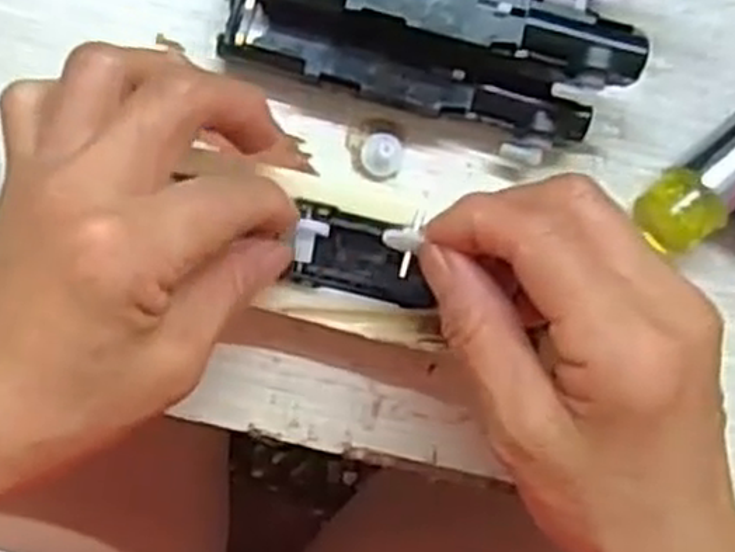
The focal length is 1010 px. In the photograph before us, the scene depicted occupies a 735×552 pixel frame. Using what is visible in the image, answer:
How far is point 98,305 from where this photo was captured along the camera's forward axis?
0.756ft

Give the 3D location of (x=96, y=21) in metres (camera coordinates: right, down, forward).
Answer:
(-0.090, -0.084, 0.323)

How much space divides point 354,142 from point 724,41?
133 mm

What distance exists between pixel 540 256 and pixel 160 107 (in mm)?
101

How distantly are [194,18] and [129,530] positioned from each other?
23.5cm

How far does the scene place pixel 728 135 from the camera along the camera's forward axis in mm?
334

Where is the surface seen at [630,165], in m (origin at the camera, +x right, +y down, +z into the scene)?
(0.088, -0.038, 0.347)

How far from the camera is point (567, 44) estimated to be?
0.308m

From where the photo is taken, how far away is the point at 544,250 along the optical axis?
24.6 cm

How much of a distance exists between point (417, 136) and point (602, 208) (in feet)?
0.294

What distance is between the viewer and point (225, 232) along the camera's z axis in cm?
25.7

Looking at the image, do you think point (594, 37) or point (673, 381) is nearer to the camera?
point (673, 381)

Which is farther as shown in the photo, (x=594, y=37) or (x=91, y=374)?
(x=594, y=37)

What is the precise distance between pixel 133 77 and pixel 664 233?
178 mm

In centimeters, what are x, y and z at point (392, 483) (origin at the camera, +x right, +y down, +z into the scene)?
(1.1, 10.4, 51.6)

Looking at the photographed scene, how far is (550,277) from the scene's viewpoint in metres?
0.245

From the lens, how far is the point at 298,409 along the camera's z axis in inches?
12.88

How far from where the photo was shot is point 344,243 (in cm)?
31.9

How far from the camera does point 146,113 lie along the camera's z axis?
0.809ft

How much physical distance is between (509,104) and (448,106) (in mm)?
22
